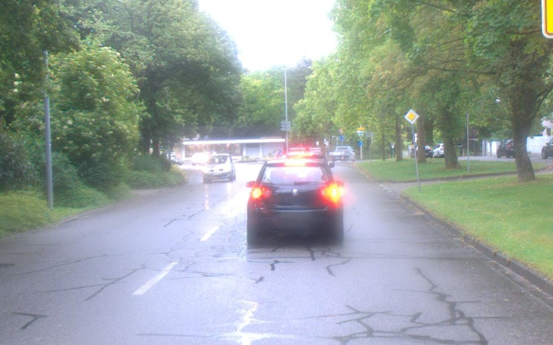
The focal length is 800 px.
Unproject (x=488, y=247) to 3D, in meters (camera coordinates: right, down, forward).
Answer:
(3.53, 1.19, 13.20)

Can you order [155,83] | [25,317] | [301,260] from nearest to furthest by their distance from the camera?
[25,317] → [301,260] → [155,83]

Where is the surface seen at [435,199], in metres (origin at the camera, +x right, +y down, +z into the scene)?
(4.74, 0.79, 23.84)

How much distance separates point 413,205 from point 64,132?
40.8 ft

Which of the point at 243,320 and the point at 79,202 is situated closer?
the point at 243,320

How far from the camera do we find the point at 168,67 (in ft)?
151

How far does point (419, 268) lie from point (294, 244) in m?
3.29

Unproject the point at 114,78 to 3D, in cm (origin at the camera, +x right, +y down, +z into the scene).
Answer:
(-583, -324, 2940)

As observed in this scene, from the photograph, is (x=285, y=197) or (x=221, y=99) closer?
(x=285, y=197)

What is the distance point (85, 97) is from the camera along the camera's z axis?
3054cm

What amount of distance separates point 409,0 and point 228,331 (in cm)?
1480

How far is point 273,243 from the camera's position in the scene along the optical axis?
14302 millimetres

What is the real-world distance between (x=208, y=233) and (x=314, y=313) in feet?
27.6

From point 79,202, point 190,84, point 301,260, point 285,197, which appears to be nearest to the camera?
point 301,260

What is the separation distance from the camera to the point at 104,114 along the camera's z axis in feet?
95.6

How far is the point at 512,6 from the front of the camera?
53.6ft

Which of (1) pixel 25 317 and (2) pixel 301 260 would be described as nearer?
(1) pixel 25 317

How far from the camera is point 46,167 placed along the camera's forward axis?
27.3m

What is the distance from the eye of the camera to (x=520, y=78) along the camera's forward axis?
1131 inches

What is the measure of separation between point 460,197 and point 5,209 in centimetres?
1294

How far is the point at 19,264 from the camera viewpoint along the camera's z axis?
12878 mm

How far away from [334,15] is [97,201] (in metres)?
31.3

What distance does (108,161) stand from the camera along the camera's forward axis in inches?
1160
